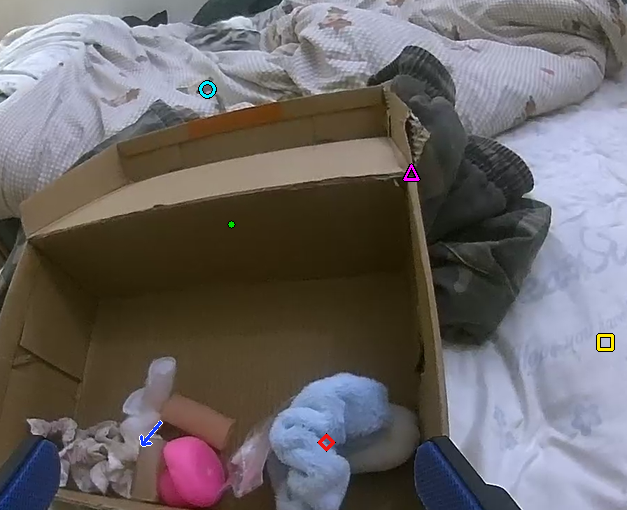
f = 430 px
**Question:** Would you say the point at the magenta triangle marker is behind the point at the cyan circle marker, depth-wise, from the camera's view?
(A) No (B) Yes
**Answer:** (A) No

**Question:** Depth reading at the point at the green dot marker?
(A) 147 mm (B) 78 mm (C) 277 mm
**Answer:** (C) 277 mm

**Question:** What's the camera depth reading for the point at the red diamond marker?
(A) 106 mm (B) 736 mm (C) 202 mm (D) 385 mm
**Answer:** (C) 202 mm

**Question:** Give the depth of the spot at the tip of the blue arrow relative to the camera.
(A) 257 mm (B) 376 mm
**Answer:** (A) 257 mm

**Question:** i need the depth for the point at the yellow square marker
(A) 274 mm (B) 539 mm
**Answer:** (A) 274 mm

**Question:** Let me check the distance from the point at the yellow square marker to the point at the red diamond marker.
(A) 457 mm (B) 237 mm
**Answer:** (B) 237 mm

